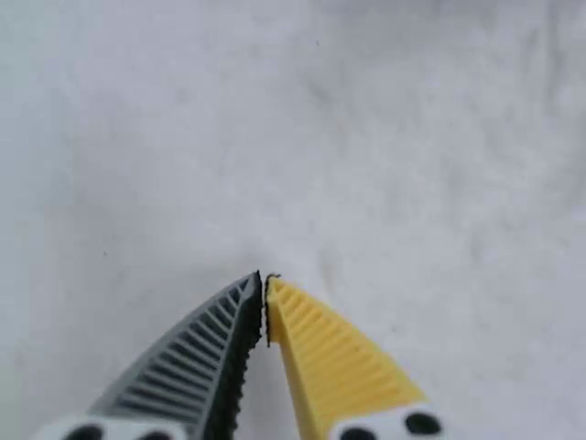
The range from the camera to the point at (318, 75) is 15.7 centimetres.
Between the point at (135, 96) and the point at (549, 60), the more distant from the lens is the point at (135, 96).
Going straight from the point at (51, 395) to the point at (265, 252) covers 9.9 centimetres.
Looking at the point at (265, 252) and the point at (112, 60), what sits nearer the lens is the point at (265, 252).
The estimated depth of the point at (51, 395) from the camera is 15.7 centimetres.
The point at (76, 136) has a depth from the camera of 17.4 centimetres.
